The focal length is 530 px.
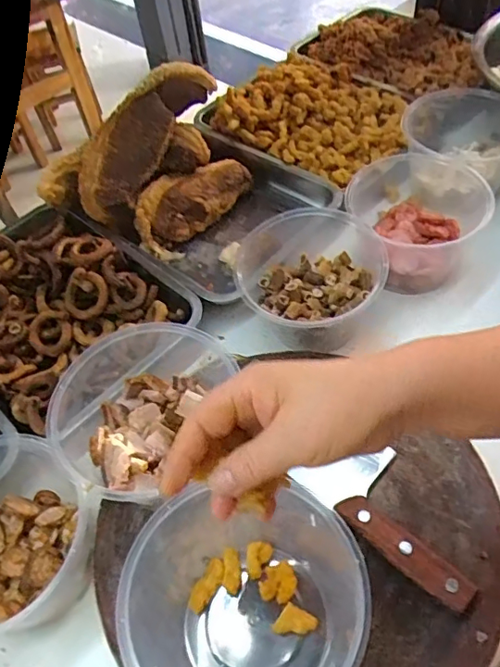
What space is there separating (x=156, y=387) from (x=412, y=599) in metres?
0.297

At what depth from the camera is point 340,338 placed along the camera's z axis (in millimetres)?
649

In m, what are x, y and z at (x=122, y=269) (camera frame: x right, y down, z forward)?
(-0.172, -0.087, 0.716)

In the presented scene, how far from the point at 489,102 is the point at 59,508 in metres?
0.784

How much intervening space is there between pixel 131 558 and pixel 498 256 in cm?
59.7

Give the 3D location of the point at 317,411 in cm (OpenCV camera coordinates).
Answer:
(3.5, 4.1, 27.7)

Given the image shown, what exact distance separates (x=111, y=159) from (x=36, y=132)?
1.870m

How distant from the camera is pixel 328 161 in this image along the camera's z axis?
78.9 centimetres

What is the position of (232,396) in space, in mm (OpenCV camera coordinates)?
(-9, 35, 293)

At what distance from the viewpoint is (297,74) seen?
90.4 cm

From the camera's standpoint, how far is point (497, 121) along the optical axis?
0.808 metres

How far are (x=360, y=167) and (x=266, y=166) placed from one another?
14.2cm

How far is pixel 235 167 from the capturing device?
80.4cm

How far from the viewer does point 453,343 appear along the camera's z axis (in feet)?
0.981

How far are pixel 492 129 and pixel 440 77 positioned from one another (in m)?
0.130

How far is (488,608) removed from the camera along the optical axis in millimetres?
430

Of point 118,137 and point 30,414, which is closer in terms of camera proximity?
point 30,414

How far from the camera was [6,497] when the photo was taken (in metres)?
0.544

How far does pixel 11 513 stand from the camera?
0.536 m

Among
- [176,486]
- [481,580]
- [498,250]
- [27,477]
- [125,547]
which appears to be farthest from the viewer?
[498,250]

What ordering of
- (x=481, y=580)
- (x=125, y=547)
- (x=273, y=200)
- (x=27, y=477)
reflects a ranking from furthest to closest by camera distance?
(x=273, y=200), (x=27, y=477), (x=125, y=547), (x=481, y=580)

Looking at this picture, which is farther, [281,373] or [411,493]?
[411,493]

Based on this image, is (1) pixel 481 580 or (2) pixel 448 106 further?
(2) pixel 448 106
